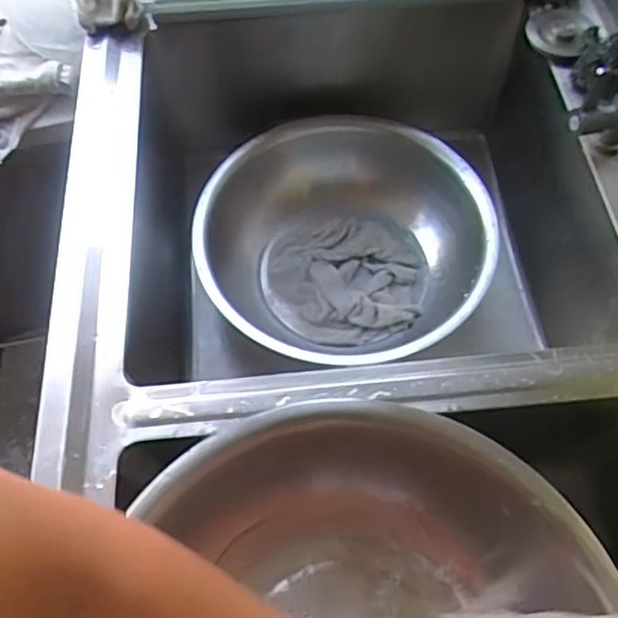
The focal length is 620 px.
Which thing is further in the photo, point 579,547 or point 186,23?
point 186,23

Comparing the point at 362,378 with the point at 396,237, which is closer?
the point at 362,378

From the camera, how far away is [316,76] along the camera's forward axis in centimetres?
91.0

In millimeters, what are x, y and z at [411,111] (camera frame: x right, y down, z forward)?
(163, -313, 988)

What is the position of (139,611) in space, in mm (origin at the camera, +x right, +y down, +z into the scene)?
(-79, 142, 291)

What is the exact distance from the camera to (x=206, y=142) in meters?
0.957

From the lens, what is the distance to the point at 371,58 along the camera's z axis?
2.905 ft

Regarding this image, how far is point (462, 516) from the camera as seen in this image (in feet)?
1.752

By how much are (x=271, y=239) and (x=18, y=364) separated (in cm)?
96.1

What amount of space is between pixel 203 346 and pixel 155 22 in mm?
433

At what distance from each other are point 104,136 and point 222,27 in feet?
0.765

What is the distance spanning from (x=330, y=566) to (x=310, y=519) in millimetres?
48

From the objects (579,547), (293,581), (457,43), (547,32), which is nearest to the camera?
(579,547)

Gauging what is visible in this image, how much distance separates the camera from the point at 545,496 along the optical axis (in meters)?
0.486

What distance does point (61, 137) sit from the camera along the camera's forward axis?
3.341 feet

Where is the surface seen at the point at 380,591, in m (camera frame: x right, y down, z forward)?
(0.063, 0.249, 0.549)

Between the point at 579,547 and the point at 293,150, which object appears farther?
the point at 293,150

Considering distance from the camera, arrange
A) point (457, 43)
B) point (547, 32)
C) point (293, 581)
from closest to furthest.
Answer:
point (293, 581) < point (547, 32) < point (457, 43)

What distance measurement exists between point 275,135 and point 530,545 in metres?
0.640

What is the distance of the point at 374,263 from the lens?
91.2 cm

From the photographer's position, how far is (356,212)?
3.088 ft

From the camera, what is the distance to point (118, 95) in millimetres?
880

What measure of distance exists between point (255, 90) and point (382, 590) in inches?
27.45
